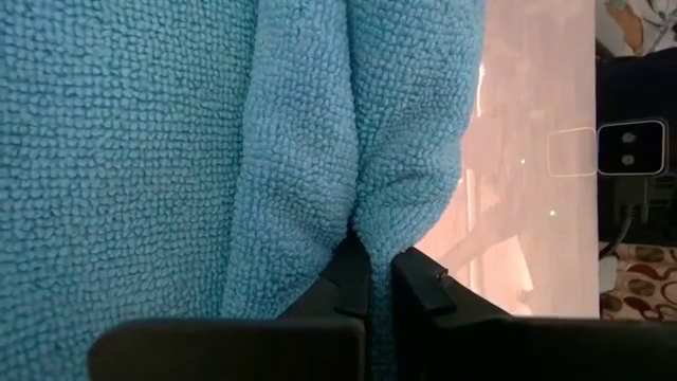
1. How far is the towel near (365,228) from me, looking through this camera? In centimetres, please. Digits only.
9.4
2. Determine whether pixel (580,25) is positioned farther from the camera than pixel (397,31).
Yep
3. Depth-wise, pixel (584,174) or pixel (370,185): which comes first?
pixel (370,185)
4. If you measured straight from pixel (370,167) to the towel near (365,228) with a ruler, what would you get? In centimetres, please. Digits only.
1.7
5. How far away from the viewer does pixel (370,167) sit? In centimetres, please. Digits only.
9.6
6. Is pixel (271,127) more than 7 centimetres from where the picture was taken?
Yep
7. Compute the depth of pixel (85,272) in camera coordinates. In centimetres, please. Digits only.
7.6
